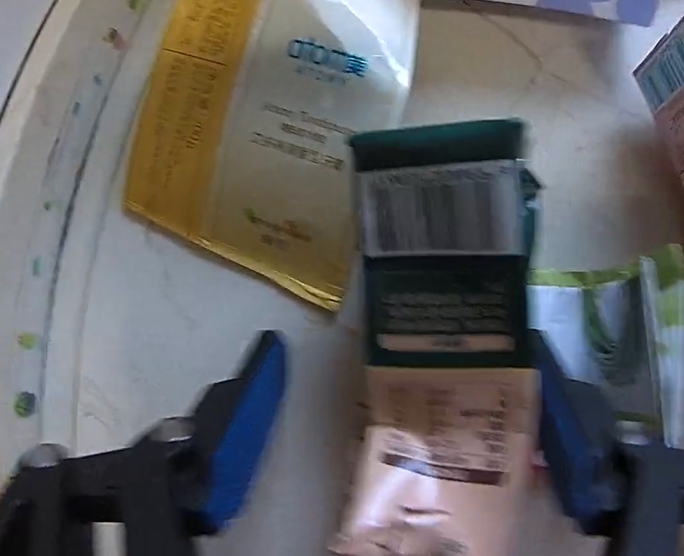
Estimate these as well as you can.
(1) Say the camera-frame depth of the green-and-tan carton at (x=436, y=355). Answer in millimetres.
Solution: Around 92 mm.
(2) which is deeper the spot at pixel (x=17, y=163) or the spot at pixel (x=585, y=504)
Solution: The spot at pixel (x=17, y=163).
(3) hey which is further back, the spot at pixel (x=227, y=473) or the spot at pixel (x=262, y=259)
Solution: The more distant is the spot at pixel (x=262, y=259).
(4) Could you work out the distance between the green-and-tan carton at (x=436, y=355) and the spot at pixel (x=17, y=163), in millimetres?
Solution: Somewhere around 142 mm.
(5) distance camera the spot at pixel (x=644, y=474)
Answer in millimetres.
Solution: Roughly 61 mm from the viewpoint.
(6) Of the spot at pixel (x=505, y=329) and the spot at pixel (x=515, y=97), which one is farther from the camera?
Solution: The spot at pixel (x=515, y=97) is further away.
